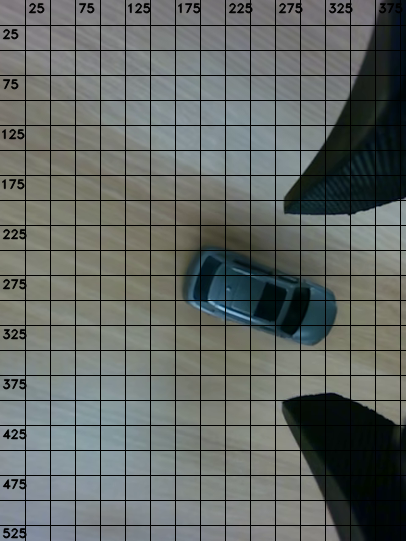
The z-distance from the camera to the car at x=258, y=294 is thirteen centimetres.
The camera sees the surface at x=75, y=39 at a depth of twelve centimetres.
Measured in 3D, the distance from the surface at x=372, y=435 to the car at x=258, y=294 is six centimetres.
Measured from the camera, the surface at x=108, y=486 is fourteen centimetres away.
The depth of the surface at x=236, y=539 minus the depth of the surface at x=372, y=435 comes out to six centimetres.
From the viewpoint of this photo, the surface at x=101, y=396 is thirteen centimetres away.
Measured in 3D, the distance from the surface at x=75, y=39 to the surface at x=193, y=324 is twelve centimetres.
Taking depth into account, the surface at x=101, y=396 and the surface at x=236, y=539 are ten centimetres apart.
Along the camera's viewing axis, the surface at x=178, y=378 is fourteen centimetres out.
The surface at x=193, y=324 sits fourteen centimetres from the camera.
